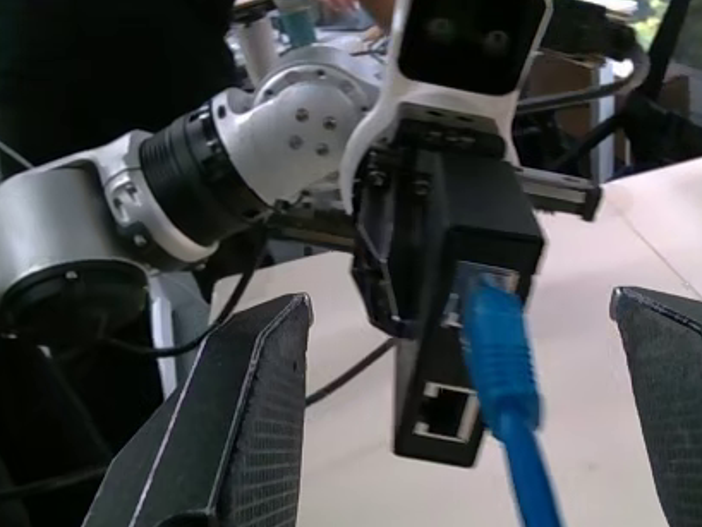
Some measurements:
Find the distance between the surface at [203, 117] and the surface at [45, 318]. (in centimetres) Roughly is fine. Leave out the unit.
11
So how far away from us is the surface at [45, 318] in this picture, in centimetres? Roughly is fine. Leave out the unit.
29
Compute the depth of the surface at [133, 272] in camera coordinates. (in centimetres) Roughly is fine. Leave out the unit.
30
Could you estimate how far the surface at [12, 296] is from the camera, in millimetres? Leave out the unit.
284
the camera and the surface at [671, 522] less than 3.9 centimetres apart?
No
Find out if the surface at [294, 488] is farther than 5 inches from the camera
No
